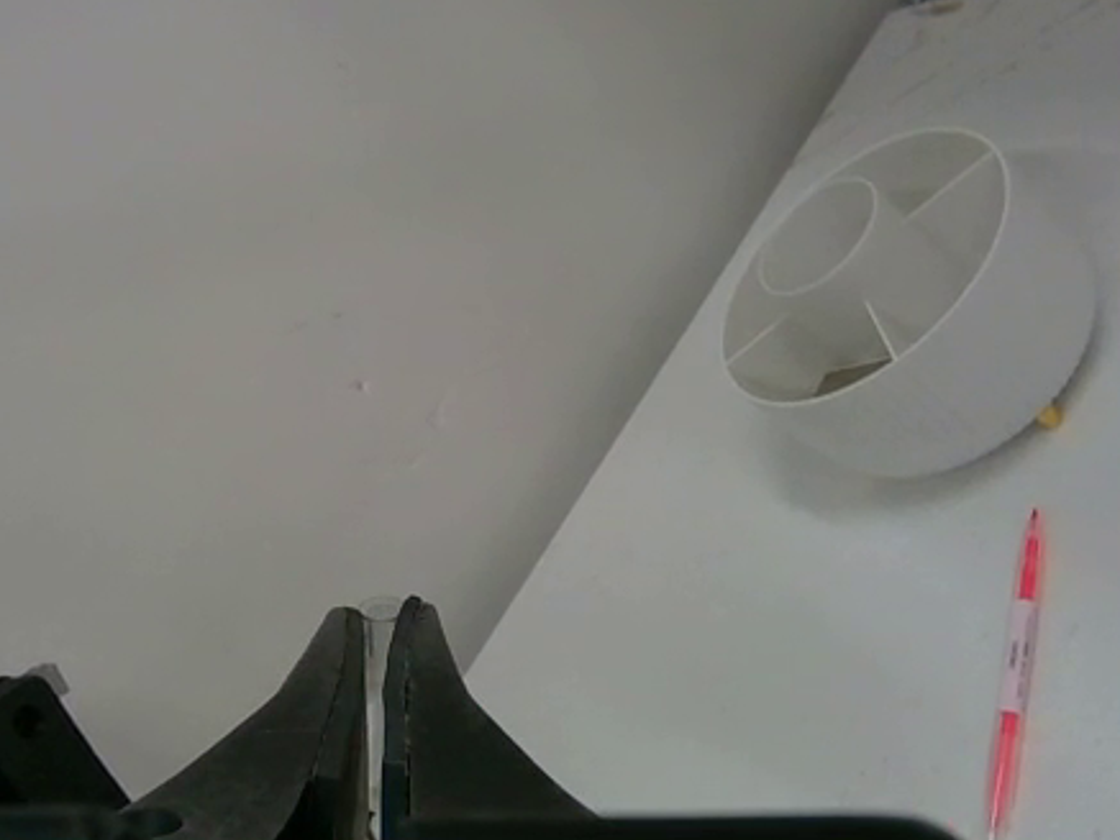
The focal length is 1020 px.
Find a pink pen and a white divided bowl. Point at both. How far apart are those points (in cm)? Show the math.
Pink pen: at (1026, 603), depth ≈ 41.3 cm
White divided bowl: at (918, 265), depth ≈ 42.9 cm
Gap across the image ≈ 14.7 cm
Depth gap = 42.9 - 41.3 = 1.6 cm
Straight-line distance = sqrt(gap across the image^2 + depth gap^2) = sqrt(14.7^2 + 1.6^2) = 14.8 cm
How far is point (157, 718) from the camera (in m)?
0.720
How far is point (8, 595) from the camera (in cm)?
67.0
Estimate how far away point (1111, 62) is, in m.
0.517
